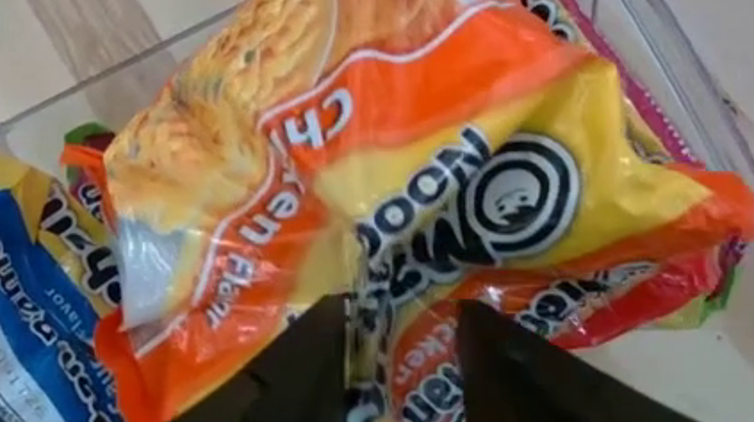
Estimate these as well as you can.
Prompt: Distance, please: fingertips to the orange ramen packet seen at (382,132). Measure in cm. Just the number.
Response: 3.7

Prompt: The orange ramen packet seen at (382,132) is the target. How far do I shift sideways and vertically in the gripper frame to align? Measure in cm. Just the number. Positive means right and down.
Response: -0.4, -3.3

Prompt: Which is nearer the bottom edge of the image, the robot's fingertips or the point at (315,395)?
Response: the point at (315,395)

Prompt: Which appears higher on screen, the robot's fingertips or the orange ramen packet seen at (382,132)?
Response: the orange ramen packet seen at (382,132)

